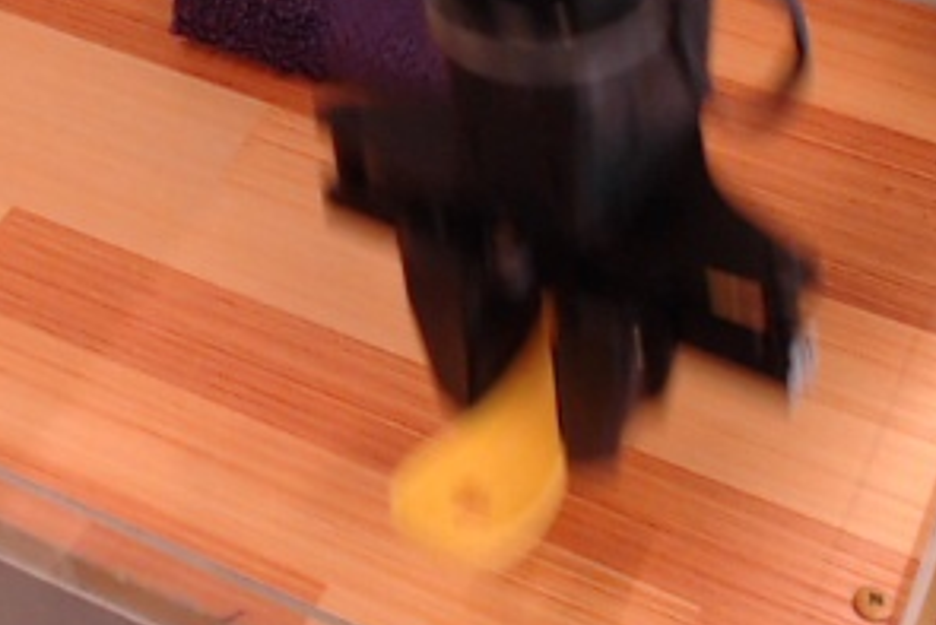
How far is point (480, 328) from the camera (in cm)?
38.3
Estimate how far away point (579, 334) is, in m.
0.352
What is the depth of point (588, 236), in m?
0.342
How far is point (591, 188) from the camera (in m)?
0.335
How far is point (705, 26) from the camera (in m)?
0.351
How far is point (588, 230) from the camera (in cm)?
34.0
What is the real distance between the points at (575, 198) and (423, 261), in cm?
4.4
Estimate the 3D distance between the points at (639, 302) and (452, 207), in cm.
4.2
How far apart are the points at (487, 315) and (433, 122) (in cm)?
4.2
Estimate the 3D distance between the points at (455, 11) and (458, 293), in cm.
7.0
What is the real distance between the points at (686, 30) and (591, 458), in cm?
8.8
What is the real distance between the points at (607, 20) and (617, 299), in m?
0.060
